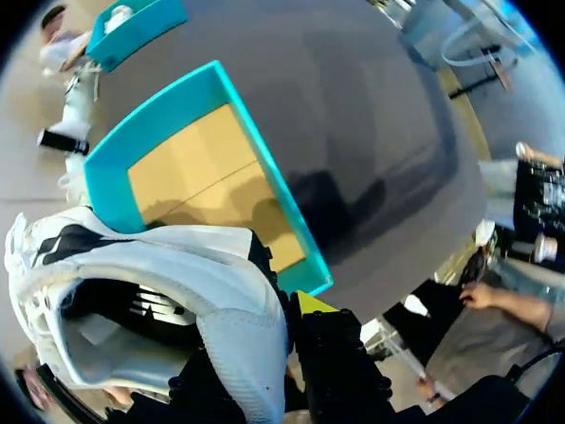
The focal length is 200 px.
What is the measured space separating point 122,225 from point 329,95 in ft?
1.639

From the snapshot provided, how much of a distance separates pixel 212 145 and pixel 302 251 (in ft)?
0.898

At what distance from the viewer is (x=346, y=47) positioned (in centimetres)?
37.8

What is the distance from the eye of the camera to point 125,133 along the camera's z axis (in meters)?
0.247

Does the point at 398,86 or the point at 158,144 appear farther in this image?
the point at 398,86

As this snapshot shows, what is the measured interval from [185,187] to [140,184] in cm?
11.7

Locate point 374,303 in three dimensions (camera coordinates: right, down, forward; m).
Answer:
(0.220, 0.215, 0.405)

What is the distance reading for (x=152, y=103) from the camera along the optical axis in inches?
9.11

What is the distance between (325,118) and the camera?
0.382 m

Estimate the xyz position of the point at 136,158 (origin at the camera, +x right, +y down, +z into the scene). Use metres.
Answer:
(-0.320, -0.118, 0.342)

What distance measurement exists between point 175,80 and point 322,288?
53.6cm

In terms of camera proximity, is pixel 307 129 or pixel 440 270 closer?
pixel 307 129

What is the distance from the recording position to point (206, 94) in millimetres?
296

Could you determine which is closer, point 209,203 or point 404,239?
point 209,203

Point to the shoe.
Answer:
[170, 297]

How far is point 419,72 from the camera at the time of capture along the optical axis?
391mm

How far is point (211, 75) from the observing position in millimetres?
252

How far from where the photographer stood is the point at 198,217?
1.211 ft
